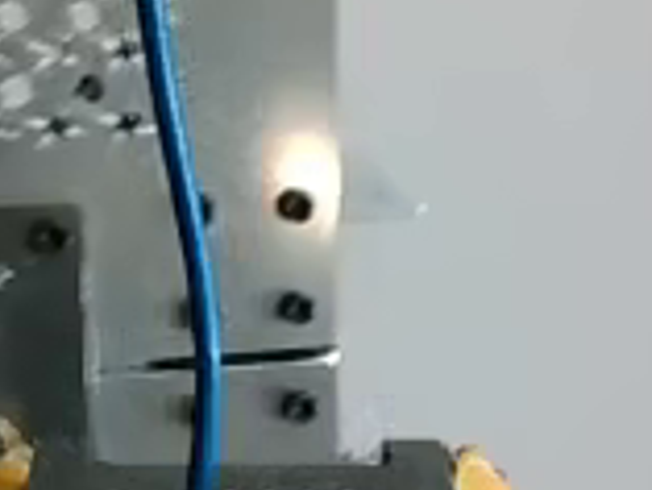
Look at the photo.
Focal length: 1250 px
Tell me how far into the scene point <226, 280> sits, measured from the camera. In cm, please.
36.3 centimetres

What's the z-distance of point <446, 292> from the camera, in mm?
420 millimetres

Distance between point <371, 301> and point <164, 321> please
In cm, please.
8.3 centimetres

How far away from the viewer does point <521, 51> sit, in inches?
16.1 inches

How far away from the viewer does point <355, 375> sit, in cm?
41.9 centimetres

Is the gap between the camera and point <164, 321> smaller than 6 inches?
nope

